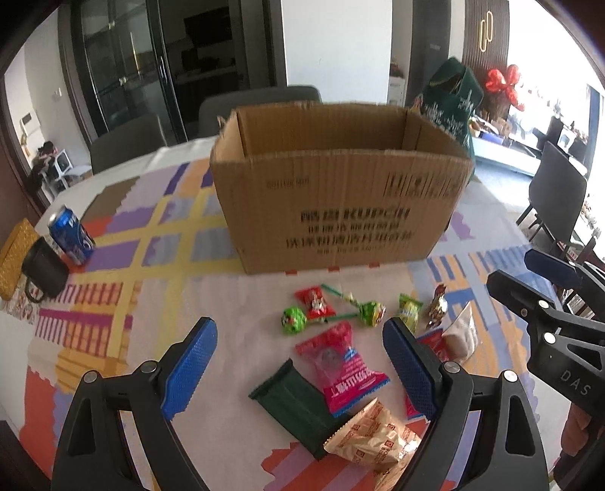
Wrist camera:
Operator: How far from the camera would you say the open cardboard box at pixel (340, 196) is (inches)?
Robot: 7.2 inches
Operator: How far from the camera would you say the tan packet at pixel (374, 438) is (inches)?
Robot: 5.2 inches
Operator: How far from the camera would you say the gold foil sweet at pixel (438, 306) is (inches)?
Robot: 8.4 inches
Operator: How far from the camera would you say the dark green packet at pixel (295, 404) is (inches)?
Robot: 6.8 inches
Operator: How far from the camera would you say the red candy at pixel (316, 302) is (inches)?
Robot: 9.1 inches
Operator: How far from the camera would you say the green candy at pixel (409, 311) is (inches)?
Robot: 8.6 inches
